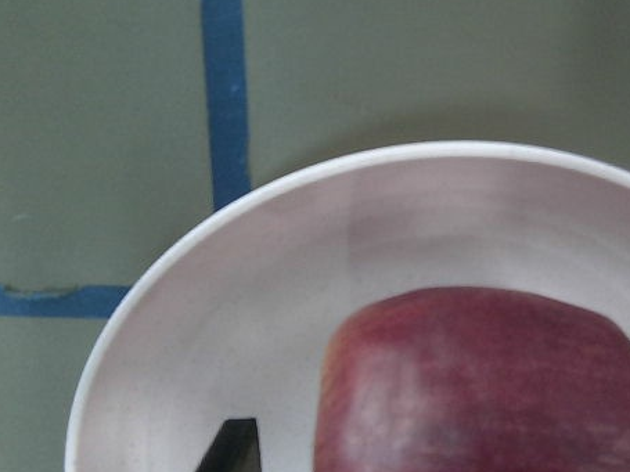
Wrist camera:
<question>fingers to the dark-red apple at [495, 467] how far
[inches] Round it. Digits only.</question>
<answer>2</answer>
